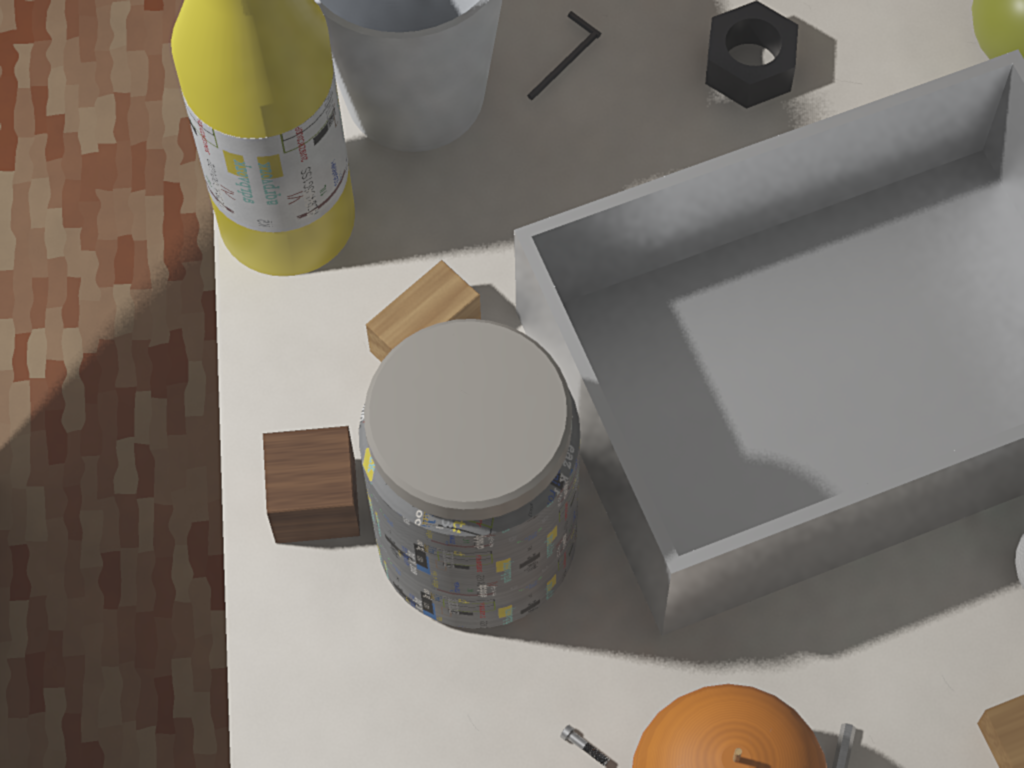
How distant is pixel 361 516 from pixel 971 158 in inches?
12.26

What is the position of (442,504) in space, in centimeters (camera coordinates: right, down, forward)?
(-2.4, 4.2, 80.1)

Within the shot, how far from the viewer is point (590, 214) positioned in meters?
0.911

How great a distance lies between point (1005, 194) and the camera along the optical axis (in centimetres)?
99.2

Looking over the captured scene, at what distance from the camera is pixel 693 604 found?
892 mm

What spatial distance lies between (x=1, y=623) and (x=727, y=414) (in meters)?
0.782

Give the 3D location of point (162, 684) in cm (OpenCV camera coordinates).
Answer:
(-23.9, 20.5, 155.6)

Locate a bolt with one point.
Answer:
[583, 745]

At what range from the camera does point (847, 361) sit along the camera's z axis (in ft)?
3.148

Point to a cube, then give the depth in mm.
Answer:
(311, 484), 905 mm

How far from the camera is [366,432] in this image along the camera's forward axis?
0.813 meters

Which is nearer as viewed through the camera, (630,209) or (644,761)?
(644,761)

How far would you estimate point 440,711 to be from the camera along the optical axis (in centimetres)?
90.1

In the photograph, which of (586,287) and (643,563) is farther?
(586,287)

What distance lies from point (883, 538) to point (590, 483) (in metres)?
0.121

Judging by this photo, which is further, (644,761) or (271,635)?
(271,635)

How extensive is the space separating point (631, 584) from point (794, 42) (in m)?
0.258

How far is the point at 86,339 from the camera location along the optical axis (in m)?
1.667

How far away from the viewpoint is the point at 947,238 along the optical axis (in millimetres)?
984
